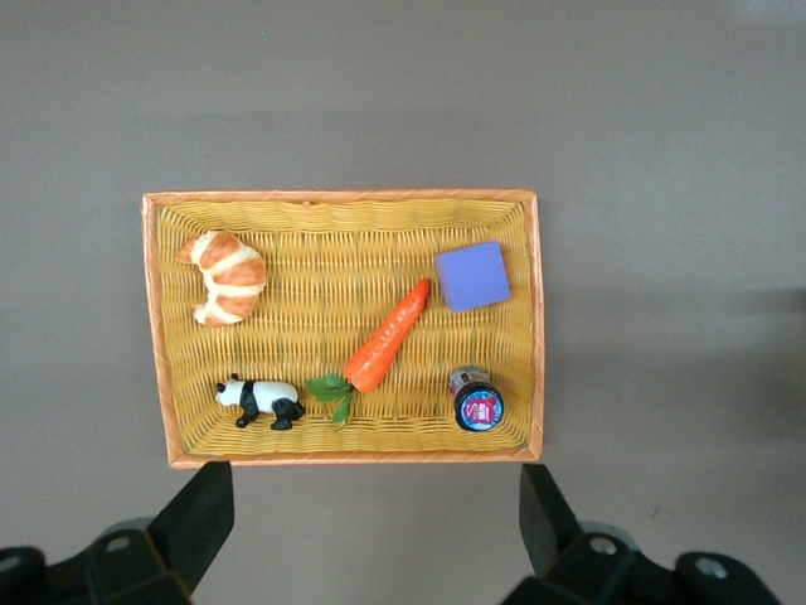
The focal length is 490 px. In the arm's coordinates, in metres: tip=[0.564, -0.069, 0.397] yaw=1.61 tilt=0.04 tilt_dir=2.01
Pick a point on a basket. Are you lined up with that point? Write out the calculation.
Basket: pixel (345, 252)
Spot straight below the gripper: (386, 341)
Offset right in the image ≈ -0.043 m
Offset up in the image ≈ 0.097 m
Image right, in the arm's axes = (cos(yaw), sin(yaw)) = (cos(1.61), sin(1.61)) = (-0.039, 0.999)
Image up, in the arm's axes = (-sin(yaw), cos(yaw)) = (-0.999, -0.039)
Move = offset right * image right + offset up * image up = -0.043 * (-0.039, 0.999) + 0.097 * (-0.999, -0.039) = (-0.095, -0.047) m
New position = tip + move = (0.564, -0.069) + (-0.095, -0.047) = (0.469, -0.116) m
Length of the move = sqrt((-0.095)^2 + (-0.047)^2) = 0.106 m
Lined up (within 0.02 m)? 0.106 >= 0.02, so no
